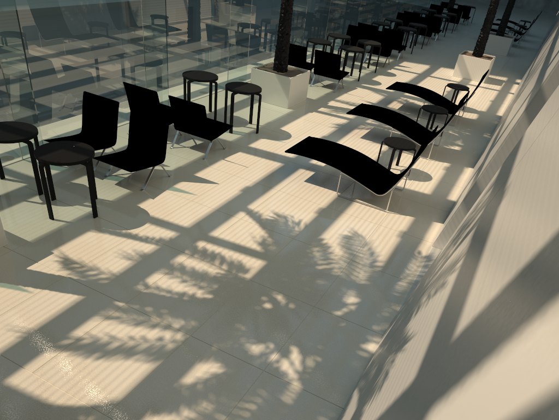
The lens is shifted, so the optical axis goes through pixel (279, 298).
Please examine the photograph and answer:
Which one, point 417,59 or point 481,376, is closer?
point 481,376

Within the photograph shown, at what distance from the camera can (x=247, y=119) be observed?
977 cm

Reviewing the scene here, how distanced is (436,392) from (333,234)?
17.2 feet

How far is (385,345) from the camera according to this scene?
4013mm

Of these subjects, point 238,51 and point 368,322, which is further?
point 238,51

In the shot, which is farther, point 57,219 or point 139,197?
point 139,197

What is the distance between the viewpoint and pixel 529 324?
3.24 ft

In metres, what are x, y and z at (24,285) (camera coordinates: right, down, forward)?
(-2.65, -0.14, 4.95)

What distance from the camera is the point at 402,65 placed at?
15721 millimetres

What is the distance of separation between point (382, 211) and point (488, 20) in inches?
443

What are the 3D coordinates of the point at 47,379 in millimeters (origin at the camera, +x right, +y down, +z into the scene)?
(-1968, 681, 4033)

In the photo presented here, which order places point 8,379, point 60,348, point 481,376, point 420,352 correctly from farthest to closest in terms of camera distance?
point 60,348 → point 8,379 → point 420,352 → point 481,376

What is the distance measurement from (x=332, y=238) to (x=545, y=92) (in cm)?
286

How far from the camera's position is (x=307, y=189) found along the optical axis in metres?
7.51

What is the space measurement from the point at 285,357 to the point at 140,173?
4.28m

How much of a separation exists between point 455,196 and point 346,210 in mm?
2162

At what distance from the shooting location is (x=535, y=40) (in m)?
24.3

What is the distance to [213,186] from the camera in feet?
23.7

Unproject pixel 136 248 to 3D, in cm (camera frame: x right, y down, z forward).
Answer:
(-171, -61, 571)

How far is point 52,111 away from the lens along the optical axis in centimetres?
732

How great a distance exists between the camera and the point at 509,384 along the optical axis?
2.93 ft

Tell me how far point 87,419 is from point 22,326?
134 cm

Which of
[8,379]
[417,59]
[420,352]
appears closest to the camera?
[420,352]
